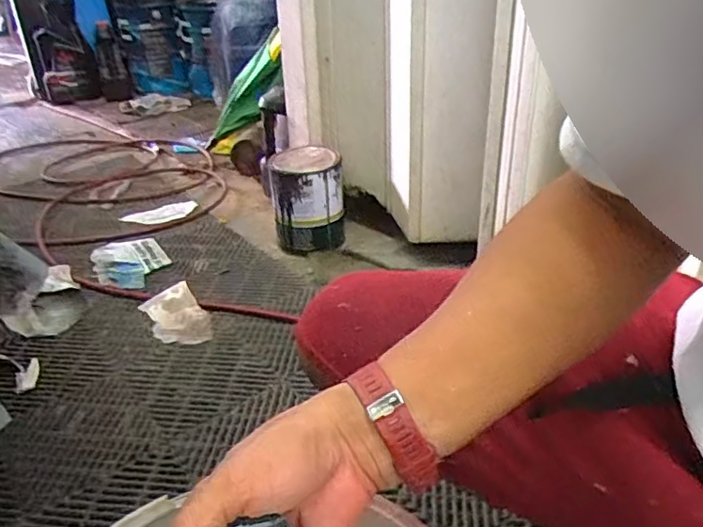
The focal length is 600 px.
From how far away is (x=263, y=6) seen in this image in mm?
2266

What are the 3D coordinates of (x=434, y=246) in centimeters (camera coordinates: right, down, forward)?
(17.8, -3.7, 127.9)

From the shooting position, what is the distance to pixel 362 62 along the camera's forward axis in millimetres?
1385

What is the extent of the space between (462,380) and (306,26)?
108.1cm

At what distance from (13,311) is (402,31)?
852 millimetres

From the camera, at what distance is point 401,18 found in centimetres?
116.6

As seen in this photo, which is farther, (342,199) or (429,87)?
(342,199)

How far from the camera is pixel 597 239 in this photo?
0.361m

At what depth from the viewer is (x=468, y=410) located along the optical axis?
35.0cm

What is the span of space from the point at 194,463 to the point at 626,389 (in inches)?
24.96

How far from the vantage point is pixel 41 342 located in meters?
1.073

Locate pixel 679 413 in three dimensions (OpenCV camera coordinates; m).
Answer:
(0.218, 0.100, 0.398)

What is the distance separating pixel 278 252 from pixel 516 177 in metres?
0.578

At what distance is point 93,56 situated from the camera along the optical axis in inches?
94.45

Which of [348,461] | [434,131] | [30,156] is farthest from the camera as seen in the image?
[30,156]

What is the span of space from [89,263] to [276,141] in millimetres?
557

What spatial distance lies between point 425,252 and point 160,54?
166.6 centimetres

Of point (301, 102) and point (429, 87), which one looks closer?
point (429, 87)

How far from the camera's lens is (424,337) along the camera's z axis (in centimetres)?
36.7

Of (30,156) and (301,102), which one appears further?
(30,156)

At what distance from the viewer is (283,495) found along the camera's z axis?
31.4 cm

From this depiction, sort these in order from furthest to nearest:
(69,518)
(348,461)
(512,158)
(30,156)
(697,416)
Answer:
(30,156) → (512,158) → (69,518) → (697,416) → (348,461)

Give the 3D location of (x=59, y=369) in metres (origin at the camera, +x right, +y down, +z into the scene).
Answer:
(-0.501, 0.181, 1.024)
